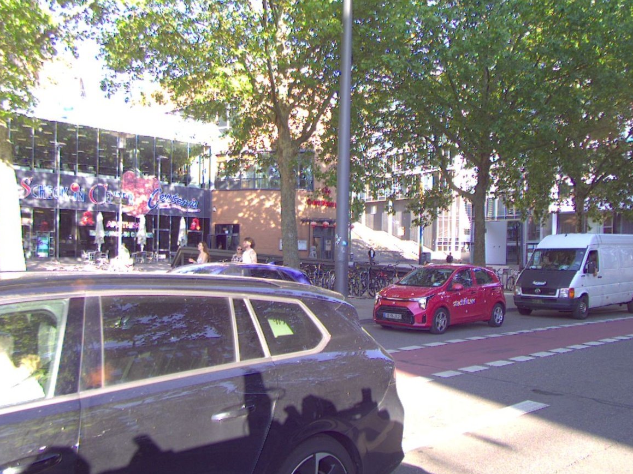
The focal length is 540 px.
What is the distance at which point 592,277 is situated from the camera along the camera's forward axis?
628 inches

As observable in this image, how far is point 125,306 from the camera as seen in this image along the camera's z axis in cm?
229

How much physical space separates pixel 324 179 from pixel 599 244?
8.61 meters

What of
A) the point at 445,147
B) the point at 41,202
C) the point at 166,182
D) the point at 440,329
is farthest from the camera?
the point at 166,182

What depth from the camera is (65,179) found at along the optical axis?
38603mm

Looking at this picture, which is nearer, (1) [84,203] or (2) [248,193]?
(1) [84,203]

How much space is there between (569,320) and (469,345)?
232 inches

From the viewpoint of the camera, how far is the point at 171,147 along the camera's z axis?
44.0 metres

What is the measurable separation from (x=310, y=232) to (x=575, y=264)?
99.9 ft

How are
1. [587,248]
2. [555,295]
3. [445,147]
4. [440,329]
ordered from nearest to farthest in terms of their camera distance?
[440,329]
[555,295]
[587,248]
[445,147]

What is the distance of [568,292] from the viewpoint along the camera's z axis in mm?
15590

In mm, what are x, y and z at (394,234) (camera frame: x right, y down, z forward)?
(11218, -341, 79976)

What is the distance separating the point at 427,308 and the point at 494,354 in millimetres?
2559

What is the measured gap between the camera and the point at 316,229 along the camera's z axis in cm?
4982

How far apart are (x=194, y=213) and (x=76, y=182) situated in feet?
32.0

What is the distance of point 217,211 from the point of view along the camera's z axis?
1815 inches

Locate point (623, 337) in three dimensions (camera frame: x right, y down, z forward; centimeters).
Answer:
(624, 198, 1128)

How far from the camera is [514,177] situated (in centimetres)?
3599

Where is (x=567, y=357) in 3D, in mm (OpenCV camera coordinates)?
(3982, 1859, 8769)

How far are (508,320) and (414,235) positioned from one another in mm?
64283

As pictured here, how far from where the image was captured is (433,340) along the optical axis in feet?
34.0

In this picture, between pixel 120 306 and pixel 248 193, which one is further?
pixel 248 193
